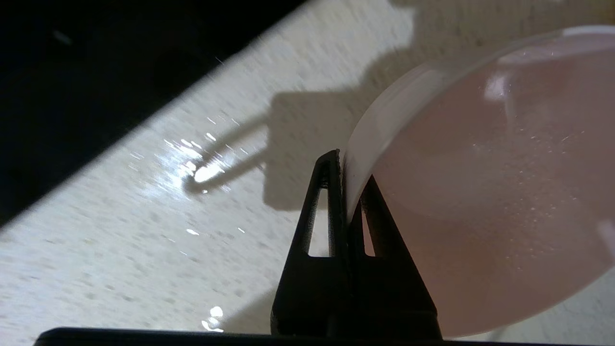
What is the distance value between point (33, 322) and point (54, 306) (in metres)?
0.017

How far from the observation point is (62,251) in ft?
0.570

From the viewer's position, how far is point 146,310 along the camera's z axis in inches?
7.44

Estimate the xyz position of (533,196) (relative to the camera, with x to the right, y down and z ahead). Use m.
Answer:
(0.118, 0.010, 0.163)

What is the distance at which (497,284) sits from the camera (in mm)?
170

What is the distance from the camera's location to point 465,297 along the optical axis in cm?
16.9

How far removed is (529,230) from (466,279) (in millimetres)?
42

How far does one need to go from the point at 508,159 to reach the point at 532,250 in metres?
0.052

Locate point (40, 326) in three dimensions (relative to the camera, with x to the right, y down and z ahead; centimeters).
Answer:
(-15.9, 8.9, 18.4)

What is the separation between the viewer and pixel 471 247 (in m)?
0.173

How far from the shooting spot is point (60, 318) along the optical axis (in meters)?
0.185

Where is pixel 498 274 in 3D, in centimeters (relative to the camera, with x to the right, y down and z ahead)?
(10.5, 5.3, 17.0)

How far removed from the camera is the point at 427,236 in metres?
0.173

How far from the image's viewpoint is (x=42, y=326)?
185mm

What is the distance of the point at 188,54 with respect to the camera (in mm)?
143

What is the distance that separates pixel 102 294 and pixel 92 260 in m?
0.023
